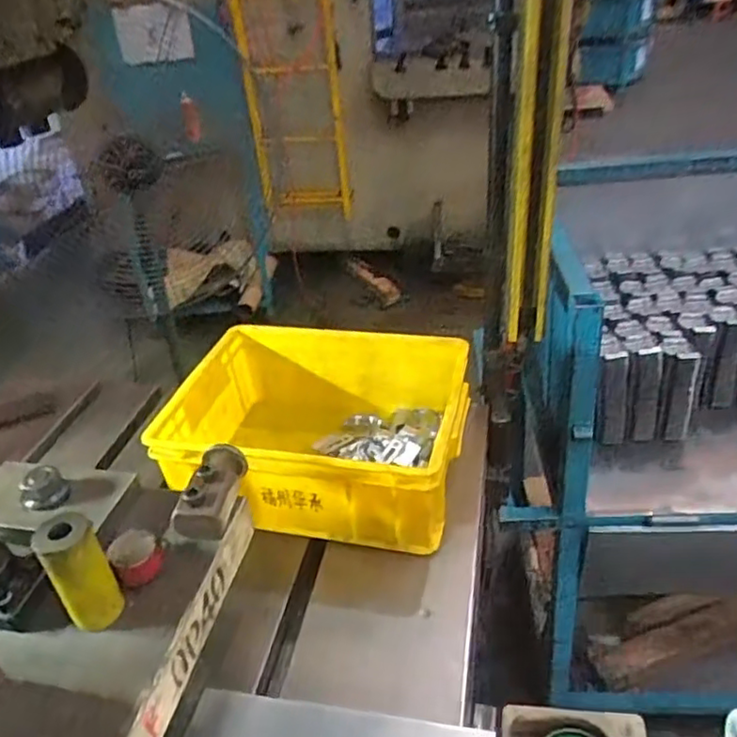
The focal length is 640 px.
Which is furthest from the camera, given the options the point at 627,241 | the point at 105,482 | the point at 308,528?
the point at 627,241

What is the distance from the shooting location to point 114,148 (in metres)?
1.678

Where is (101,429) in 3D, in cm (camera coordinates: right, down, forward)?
(-41.0, 9.3, 98.3)

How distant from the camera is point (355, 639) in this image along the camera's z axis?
0.648 metres

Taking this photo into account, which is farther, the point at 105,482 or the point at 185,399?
the point at 185,399

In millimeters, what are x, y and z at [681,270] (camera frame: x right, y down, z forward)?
(738, -232, 1513)

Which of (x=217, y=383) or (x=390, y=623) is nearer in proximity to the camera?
(x=390, y=623)

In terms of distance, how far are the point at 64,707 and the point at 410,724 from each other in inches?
11.00

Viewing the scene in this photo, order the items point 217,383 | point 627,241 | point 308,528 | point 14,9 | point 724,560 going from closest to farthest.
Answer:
point 14,9, point 308,528, point 217,383, point 724,560, point 627,241

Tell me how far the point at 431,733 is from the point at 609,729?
0.787 feet

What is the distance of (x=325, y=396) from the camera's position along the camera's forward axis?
0.970 m

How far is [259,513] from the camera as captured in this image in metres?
0.754

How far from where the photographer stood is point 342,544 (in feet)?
2.388

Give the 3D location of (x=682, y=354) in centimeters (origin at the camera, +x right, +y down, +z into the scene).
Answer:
(57.3, -2.5, 117.1)

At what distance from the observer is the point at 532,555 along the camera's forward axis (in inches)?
70.08

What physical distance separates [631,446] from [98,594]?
102.8cm

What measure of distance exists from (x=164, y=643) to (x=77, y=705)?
6.9 centimetres

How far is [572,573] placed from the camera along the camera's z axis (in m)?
1.193

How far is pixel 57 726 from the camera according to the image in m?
0.452

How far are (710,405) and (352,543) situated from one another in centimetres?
90.3

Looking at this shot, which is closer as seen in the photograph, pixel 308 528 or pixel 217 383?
pixel 308 528

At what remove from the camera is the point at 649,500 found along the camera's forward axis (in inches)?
44.02

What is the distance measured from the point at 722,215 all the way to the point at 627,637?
102.1cm
